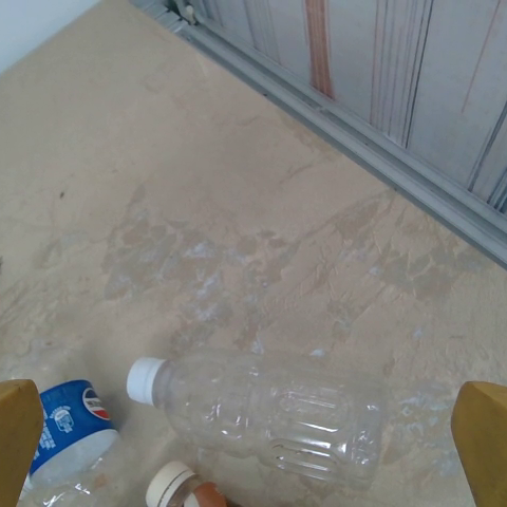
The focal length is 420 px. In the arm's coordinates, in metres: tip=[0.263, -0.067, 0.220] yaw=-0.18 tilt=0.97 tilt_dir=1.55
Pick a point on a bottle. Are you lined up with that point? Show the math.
Bottle: pixel (311, 421)
Where the gripper would land if lowered straight down: (311, 439)
Offset right in the picture: about -0.001 m
Offset up in the picture: about 0.009 m
Picture right, in the arm's axes = (cos(yaw), sin(yaw)) = (cos(-0.18), sin(-0.18)) = (0.984, -0.179)
Picture up, in the arm's axes = (-sin(yaw), cos(yaw)) = (0.179, 0.984)
Move = offset right * picture right + offset up * picture up = -0.001 * (0.984, -0.179) + 0.009 * (0.179, 0.984) = (0.001, 0.009) m
New position = tip + move = (0.263, -0.067) + (0.001, 0.009) = (0.264, -0.058) m
Length of the move = sqrt(0.001^2 + 0.009^2) = 0.009 m
Lined up (within 0.02 m)? 0.009 < 0.02, so yes
